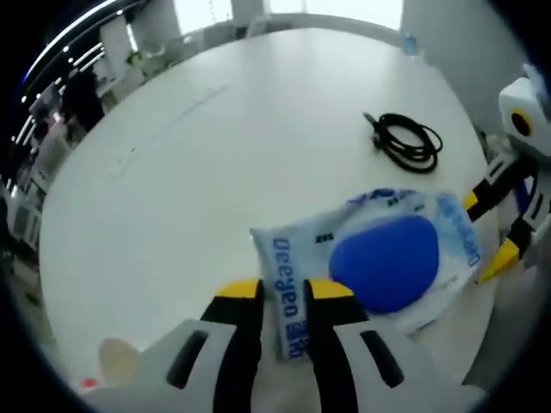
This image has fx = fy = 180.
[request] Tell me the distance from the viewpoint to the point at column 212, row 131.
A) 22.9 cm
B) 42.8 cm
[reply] A) 22.9 cm
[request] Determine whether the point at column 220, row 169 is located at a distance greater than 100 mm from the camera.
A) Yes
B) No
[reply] A) Yes
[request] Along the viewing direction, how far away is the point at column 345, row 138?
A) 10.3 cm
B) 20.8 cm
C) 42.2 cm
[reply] B) 20.8 cm
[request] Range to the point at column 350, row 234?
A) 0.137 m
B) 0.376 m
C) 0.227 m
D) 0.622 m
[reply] A) 0.137 m
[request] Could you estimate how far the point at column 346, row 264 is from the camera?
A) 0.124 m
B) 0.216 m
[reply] A) 0.124 m
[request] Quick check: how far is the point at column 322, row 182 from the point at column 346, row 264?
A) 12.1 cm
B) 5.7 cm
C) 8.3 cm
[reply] C) 8.3 cm
